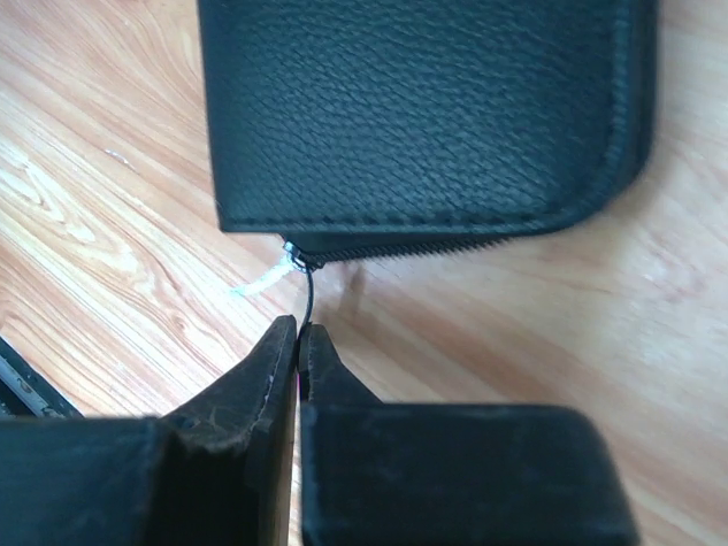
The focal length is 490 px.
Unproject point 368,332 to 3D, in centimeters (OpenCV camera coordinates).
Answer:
(0.1, 1.8, 14.7)

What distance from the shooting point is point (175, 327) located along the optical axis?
17.9 centimetres

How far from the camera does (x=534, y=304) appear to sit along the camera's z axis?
0.128 metres

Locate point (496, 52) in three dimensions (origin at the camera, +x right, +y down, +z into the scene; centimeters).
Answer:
(2.8, -4.8, 10.9)

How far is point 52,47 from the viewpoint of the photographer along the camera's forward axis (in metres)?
0.181

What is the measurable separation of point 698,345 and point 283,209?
101 mm

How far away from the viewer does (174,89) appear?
16.1cm

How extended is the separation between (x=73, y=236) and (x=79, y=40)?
0.076 metres

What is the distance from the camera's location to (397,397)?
0.147 meters

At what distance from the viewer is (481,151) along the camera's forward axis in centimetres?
11.2

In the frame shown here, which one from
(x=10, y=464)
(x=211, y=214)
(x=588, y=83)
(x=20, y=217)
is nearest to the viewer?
(x=10, y=464)

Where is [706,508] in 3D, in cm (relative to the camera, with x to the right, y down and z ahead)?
(7.8, 5.4, 12.0)

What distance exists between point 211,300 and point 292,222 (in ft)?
0.195

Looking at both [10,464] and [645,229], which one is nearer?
[10,464]

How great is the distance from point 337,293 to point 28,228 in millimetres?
154

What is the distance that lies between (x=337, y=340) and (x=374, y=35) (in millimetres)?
85

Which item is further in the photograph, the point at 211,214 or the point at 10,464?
the point at 211,214

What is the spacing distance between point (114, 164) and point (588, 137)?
15.8cm

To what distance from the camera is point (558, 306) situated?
0.125 metres

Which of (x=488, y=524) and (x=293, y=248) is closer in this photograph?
(x=488, y=524)

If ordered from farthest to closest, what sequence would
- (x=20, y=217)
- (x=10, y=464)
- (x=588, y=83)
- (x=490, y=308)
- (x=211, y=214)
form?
1. (x=20, y=217)
2. (x=211, y=214)
3. (x=490, y=308)
4. (x=588, y=83)
5. (x=10, y=464)

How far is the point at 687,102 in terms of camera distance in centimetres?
10.9

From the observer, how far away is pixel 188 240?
0.556ft
